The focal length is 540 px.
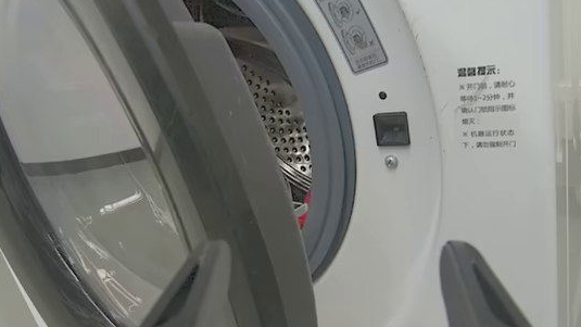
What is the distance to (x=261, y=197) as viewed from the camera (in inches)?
7.54

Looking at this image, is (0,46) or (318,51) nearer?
(318,51)

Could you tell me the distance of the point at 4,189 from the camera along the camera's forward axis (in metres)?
0.477

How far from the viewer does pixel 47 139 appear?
464 millimetres

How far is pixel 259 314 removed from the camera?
0.193 m

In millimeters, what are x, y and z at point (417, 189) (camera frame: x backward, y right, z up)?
(-327, 79, -17)

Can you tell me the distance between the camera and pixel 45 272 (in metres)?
0.492

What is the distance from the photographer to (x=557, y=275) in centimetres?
28.5

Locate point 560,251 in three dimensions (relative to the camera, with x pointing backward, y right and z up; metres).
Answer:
(-0.285, 0.149, -0.049)

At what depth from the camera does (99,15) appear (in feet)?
0.612

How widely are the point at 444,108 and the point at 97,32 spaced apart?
17.6 cm

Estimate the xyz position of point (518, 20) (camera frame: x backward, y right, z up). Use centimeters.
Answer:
(-24.8, 10.8, 6.8)

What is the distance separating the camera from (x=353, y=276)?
388 mm

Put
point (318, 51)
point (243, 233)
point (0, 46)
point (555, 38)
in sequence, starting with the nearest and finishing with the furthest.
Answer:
point (243, 233)
point (555, 38)
point (318, 51)
point (0, 46)

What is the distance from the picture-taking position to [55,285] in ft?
1.612

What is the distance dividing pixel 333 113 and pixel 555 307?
0.565 feet

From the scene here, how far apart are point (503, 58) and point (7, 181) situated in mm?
420

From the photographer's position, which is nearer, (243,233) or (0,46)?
(243,233)

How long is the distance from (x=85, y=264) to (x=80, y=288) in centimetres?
2.2

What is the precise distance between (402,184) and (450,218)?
40 mm

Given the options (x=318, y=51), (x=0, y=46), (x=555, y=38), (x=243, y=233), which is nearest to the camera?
(x=243, y=233)

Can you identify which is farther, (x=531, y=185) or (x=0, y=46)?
(x=0, y=46)

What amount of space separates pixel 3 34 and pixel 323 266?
0.303 meters
